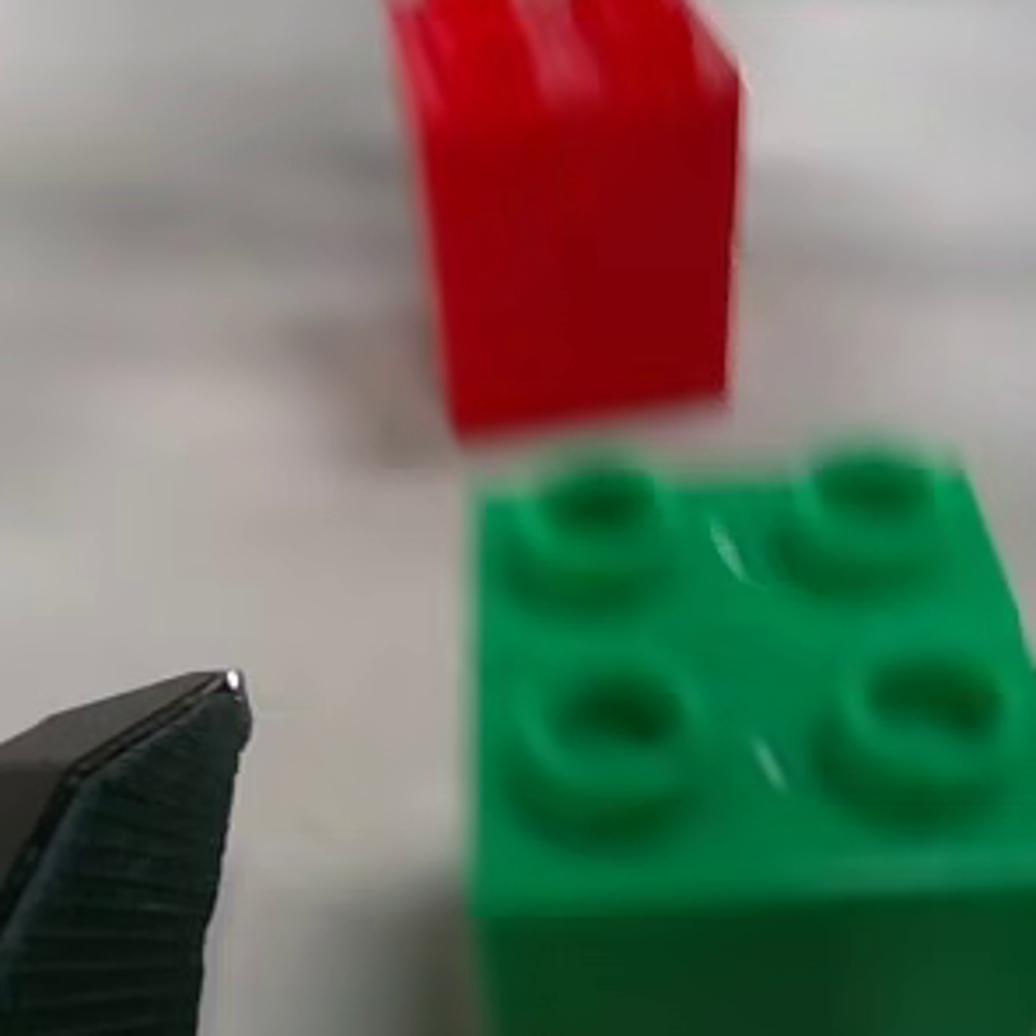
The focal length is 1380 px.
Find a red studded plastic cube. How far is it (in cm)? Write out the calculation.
Location: (572, 103)
Opposite edges: (423, 199), (738, 153)
Size in the image = sqrt((738 - 423)^2 + (199 - 153)^2) = 318 px
Actual size ≈ 3.1 cm
Depth = focal length * actual size / size in the image = 1380 * 3.1 / 318 = 13.5 cm
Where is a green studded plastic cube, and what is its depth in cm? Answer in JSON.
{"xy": [789, 855], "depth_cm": 7.0}
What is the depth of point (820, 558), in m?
0.082
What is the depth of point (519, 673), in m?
0.077
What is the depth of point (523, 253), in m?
0.136
